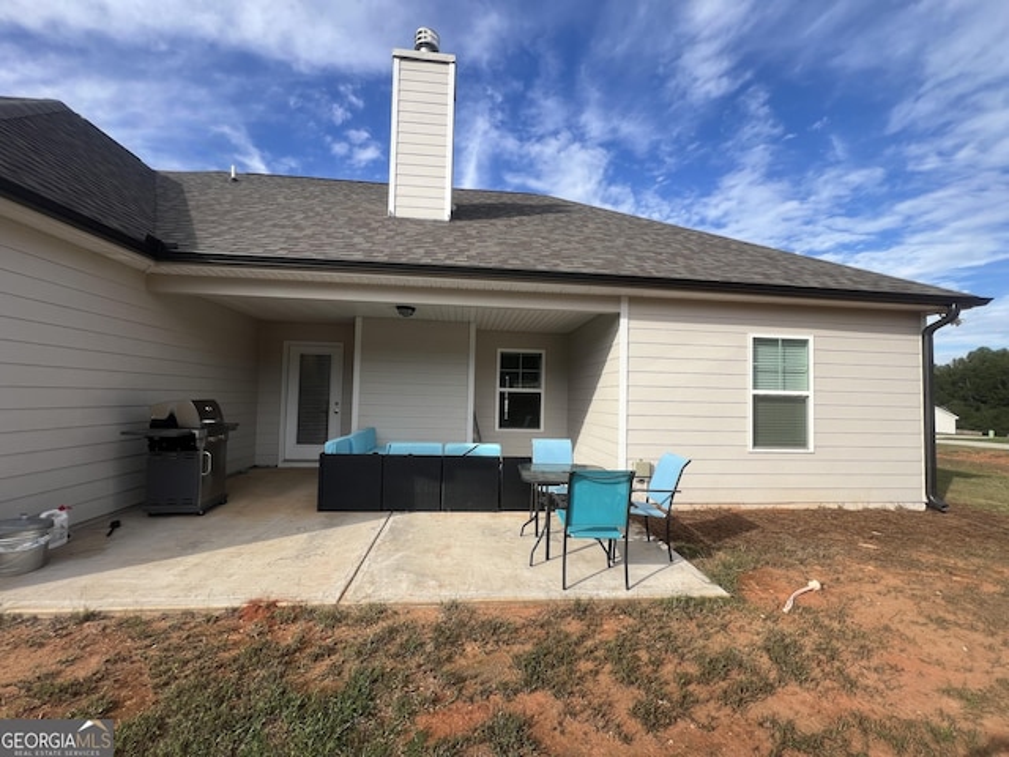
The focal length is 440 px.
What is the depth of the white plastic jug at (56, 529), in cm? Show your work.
Edges: (54, 508), (54, 548)
True size ≈ 33.5 cm
Size in pixels = 548 - 508 = 40 px
Depth = focal length · true size / size in pixels = 440 · 33.5 / 40 = 368.5 cm
